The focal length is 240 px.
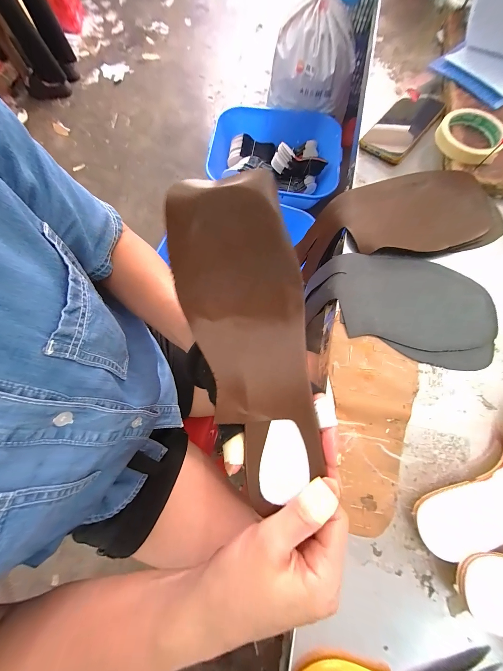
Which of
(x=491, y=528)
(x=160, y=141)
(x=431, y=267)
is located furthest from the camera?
(x=160, y=141)

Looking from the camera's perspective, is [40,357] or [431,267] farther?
[431,267]

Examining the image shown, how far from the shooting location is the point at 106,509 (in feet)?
0.95

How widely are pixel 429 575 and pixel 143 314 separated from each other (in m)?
0.39

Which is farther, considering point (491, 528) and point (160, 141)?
point (160, 141)

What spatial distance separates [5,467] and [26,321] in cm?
8.9

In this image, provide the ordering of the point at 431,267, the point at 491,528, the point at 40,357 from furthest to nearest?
the point at 431,267
the point at 491,528
the point at 40,357

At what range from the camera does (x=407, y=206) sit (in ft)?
1.09

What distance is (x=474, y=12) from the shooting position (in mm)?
373

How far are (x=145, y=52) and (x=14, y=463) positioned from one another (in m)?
2.53

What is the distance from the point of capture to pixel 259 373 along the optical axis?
18.6cm

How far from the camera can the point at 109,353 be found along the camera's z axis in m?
0.21

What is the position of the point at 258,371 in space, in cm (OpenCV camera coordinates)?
(0.5, 2.8, 18.7)

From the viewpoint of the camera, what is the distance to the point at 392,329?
0.30 meters

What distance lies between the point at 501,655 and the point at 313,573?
244mm

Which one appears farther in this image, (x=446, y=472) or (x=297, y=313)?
(x=446, y=472)

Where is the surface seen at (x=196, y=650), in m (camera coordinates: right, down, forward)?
(-0.033, 0.186, 0.141)

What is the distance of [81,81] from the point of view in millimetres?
1539

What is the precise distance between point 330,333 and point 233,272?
172mm

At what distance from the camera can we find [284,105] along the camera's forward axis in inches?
47.58

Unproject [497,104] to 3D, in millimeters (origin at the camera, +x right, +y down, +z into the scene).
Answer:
(407, -381, 395)

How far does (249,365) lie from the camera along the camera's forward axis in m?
0.19

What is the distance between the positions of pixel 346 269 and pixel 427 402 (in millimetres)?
190
